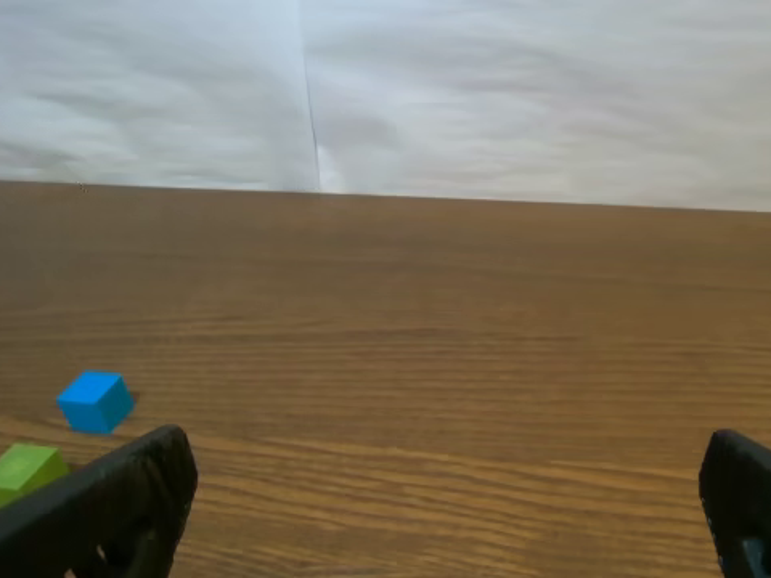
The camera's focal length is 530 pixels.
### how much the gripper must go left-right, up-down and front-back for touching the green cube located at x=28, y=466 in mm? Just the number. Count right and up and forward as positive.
[-221, -135, 121]

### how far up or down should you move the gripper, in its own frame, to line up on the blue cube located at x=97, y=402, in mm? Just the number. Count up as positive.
-134

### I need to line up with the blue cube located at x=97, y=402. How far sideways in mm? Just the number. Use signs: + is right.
-215

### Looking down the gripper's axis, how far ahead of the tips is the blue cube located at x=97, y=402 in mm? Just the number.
171

